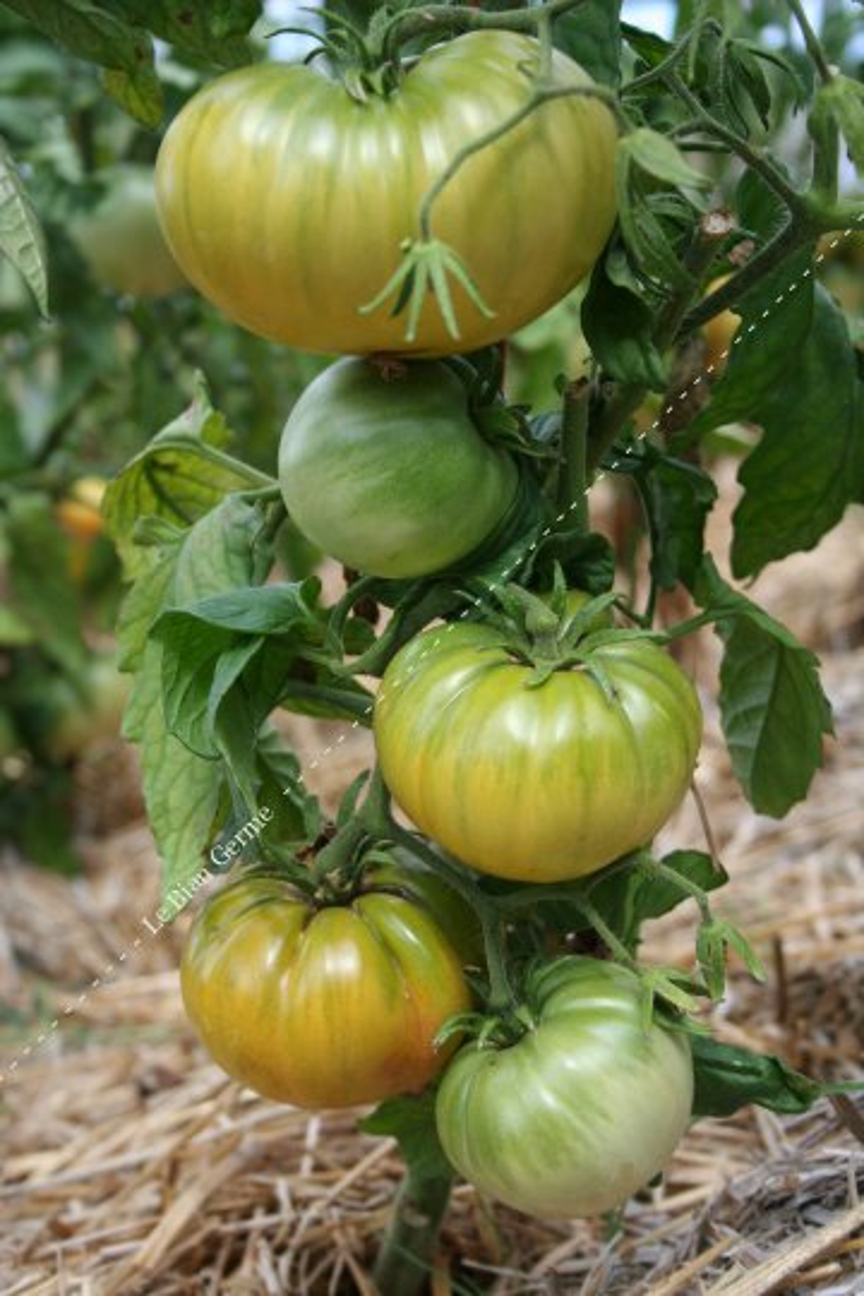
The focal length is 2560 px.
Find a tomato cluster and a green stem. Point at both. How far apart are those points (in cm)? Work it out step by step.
Tomato cluster: pixel (464, 685), depth ≈ 63.1 cm
Green stem: pixel (500, 133), depth ≈ 57.9 cm
Difference in the image plane ≈ 12.6 cm
Depth difference = 63.1 - 57.9 = 5.2 cm
Straight-line distance = sqrt(difference in the image plane^2 + depth difference^2) = sqrt(12.6^2 + 5.2^2) = 13.6 cm
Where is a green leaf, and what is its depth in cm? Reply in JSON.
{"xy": [145, 721], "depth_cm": 72.2}
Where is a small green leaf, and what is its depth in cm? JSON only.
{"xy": [766, 699], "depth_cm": 75.4}
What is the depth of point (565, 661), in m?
0.638
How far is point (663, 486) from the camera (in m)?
0.753
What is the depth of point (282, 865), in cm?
70.6
